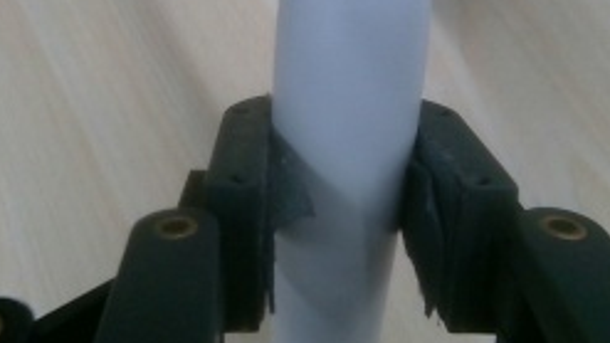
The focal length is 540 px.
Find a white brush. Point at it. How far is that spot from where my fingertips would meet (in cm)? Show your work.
Where the fingertips would meet: pixel (328, 134), depth ≈ 11.2 cm
White brush: pixel (354, 55), depth ≈ 7.8 cm
Ahead = object depth - fingertip depth = 7.8 - 11.2 = -3.4 cm
Right of the fingertips ≈ 0.1 cm
Down from the fingertips ≈ -1.3 cm
Distance = √(ahead² + right² + down²) = √((-3.4)² + 0.1² + (-1.3)²) = 3.6 cm
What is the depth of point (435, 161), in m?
0.08
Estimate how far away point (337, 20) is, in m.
0.08
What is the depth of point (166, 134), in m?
0.19
